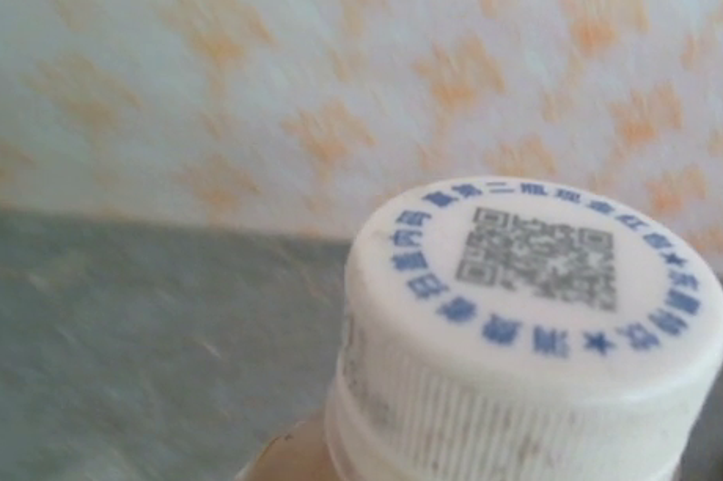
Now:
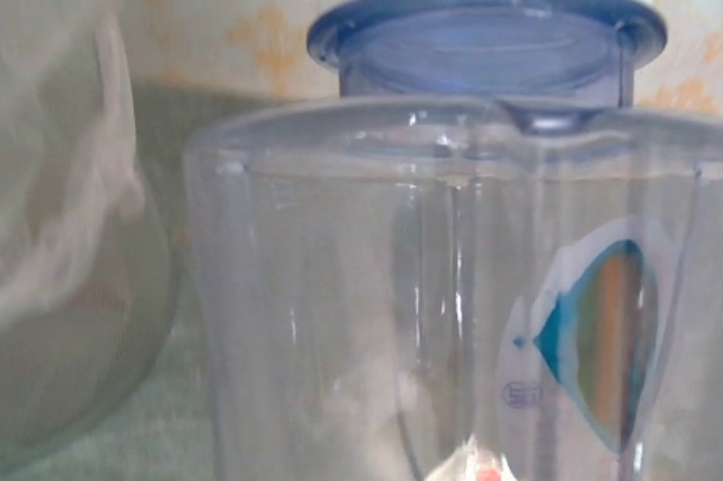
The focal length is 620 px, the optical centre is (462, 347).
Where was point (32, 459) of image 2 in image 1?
out of view
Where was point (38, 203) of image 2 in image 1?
out of view
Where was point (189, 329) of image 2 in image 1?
out of view
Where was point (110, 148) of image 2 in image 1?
out of view
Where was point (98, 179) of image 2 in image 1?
out of view
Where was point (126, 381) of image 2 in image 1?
out of view
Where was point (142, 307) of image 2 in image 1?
out of view
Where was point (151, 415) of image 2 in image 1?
out of view
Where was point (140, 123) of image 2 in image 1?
out of view
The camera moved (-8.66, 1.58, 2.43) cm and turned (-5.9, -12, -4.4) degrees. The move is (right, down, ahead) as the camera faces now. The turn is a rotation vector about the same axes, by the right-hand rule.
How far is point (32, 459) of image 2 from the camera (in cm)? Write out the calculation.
In image 1: out of view, so can't triangulate
Depth ≈ 31.6 cm
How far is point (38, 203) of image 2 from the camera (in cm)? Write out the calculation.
In image 1: out of view, so can't triangulate
Depth ≈ 19.0 cm
